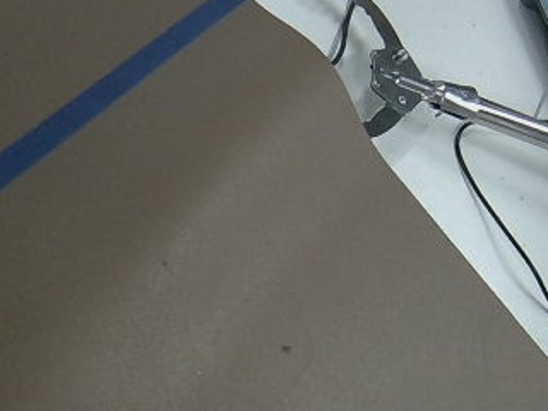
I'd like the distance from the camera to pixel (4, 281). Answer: Approx. 25.7 centimeters
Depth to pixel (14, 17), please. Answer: Approx. 29.6 centimeters
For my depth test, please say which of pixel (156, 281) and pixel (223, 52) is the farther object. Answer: Pixel (223, 52)
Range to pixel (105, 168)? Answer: Approx. 29.4 centimeters
